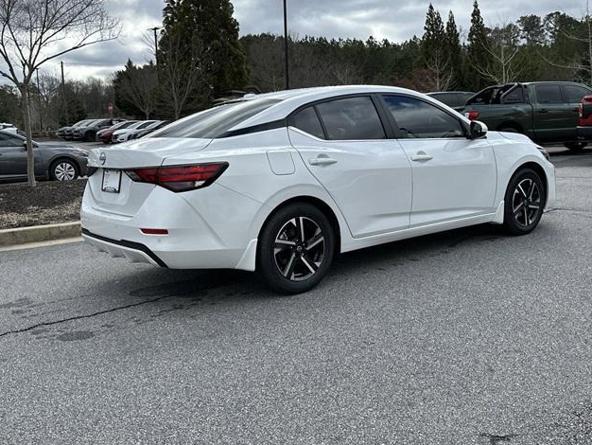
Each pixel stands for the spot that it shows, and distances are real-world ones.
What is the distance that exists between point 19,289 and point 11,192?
5.11 meters

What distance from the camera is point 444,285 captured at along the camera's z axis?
179 inches

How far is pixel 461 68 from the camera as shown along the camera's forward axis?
153 ft

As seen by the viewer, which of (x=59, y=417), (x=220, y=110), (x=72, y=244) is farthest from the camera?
(x=72, y=244)

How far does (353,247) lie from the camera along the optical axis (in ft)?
15.6

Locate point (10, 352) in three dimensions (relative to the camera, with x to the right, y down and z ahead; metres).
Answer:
(-1.75, 0.80, 3.55)

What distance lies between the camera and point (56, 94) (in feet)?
202

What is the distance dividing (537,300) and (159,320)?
268cm

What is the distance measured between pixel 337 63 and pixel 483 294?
4207 cm

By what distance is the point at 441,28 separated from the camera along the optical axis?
47073 millimetres

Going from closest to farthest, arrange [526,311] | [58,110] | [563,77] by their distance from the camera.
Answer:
[526,311]
[563,77]
[58,110]

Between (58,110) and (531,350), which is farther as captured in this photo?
(58,110)

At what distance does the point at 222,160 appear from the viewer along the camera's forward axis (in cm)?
401

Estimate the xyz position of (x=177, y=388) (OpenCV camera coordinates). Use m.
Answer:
(-0.62, 0.86, 3.00)

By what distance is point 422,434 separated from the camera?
2.51 metres

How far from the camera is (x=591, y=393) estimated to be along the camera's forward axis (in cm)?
280

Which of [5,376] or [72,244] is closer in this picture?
[5,376]

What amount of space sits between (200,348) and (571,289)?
2785 millimetres

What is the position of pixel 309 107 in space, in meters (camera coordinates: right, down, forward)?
(0.11, -0.93, 4.67)

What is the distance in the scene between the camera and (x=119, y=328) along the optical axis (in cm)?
391

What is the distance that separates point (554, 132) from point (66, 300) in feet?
42.5

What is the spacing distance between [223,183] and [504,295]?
86.7 inches

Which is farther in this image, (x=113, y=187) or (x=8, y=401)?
(x=113, y=187)
